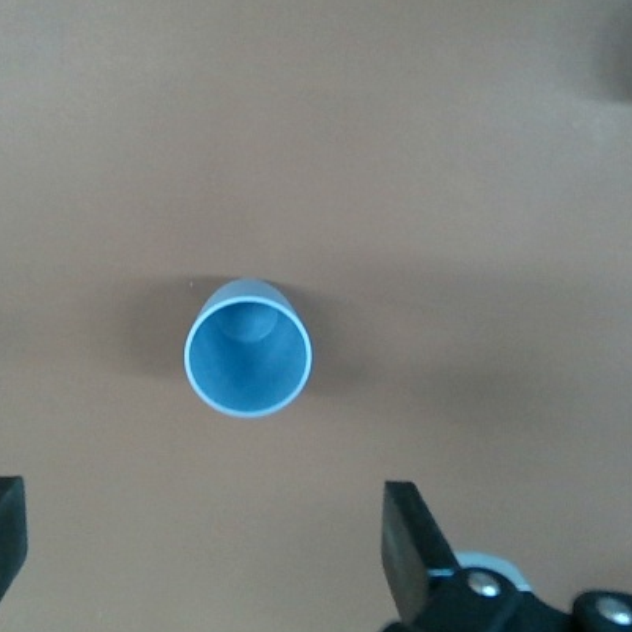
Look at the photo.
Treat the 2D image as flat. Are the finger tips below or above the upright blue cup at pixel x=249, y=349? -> Below.
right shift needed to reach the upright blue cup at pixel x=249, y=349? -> Yes.
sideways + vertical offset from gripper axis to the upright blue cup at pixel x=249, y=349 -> Right: 0.01m, down: 0.04m.
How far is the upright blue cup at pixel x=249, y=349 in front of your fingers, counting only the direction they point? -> About 0.31m.
